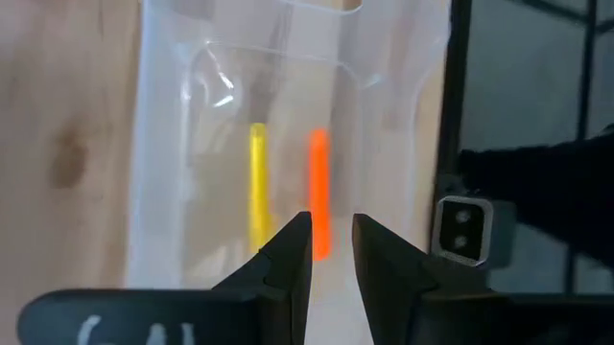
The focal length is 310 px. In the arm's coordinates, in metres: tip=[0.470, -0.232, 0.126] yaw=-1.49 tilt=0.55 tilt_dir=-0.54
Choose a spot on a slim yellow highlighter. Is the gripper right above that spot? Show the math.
Slim yellow highlighter: at (261, 231)
Going straight down, the gripper lands at: (271, 218)
Error right in the picture ≈ -0.007 m
Error up in the picture ≈ -0.008 m
Picture right, in the arm's axes = (cos(yaw), sin(yaw)) = (cos(-1.49), sin(-1.49)) = (0.081, -0.997)
Picture up, in the arm's axes = (-sin(yaw), cos(yaw)) = (0.997, 0.081)
Move = error right · picture right + error up · picture up = -0.007 · (0.081, -0.997) + (-0.008) · (0.997, 0.081) = (-0.009, 0.006) m
Goal = tip + move = (0.470, -0.232) + (-0.009, 0.006) = (0.461, -0.226) m
Length of the move = √((-0.009)² + 0.006²) = 0.011 m
Lined up (within 0.02 m)? 0.011 < 0.02, so yes
